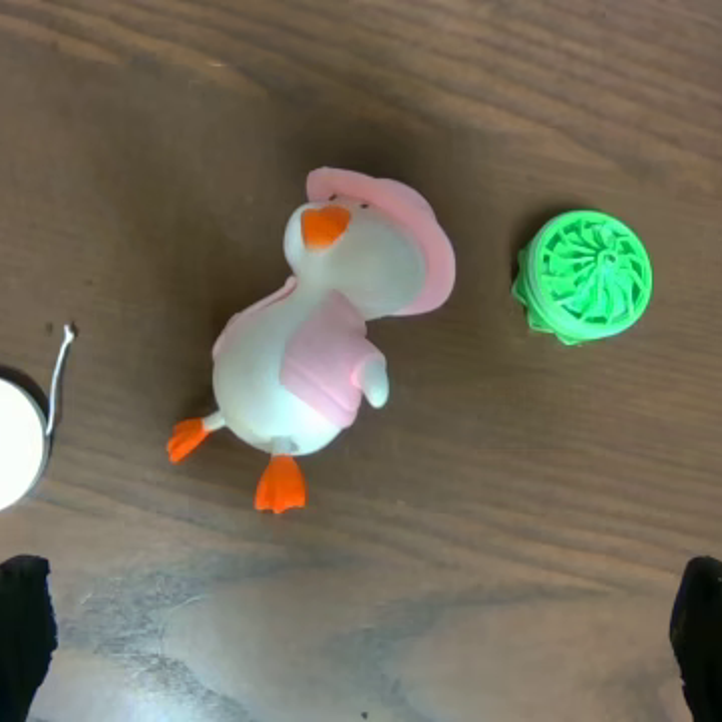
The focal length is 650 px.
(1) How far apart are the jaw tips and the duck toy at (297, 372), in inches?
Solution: Approx. 4.7 in.
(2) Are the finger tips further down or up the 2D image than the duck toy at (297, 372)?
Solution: Down.
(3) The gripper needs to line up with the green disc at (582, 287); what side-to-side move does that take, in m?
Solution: 0.090 m right.
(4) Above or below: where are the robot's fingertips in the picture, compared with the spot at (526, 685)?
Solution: Above.
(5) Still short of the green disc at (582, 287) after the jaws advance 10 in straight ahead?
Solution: No.
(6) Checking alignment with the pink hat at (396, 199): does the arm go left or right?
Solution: Right.
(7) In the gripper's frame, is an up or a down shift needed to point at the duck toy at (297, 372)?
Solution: Down.
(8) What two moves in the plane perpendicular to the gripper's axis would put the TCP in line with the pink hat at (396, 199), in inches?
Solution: 0.6 in right; 0.9 in up.
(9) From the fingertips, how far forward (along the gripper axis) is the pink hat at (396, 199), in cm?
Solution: Approx. 15.6 cm.
